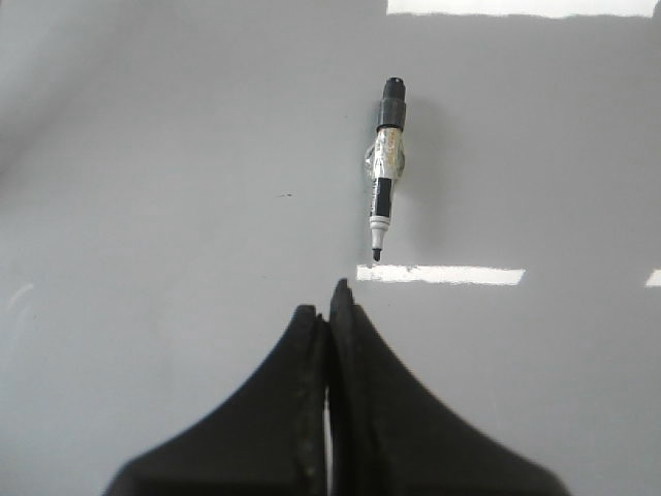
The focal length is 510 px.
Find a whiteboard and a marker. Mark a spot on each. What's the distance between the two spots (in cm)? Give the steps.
Whiteboard: at (155, 154), depth: about 38.5 cm
Marker: at (384, 163), depth: about 35.8 cm
Gap in the image plane: about 17.1 cm
Depth gap = 38.5 - 35.8 = 2.7 cm
Distance = sqrt(gap in the image plane^2 + depth gap^2) = sqrt(17.1^2 + 2.7^2) = 17.3 cm
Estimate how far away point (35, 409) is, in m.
0.348
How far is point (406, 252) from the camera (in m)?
0.372
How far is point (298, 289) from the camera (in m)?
0.365
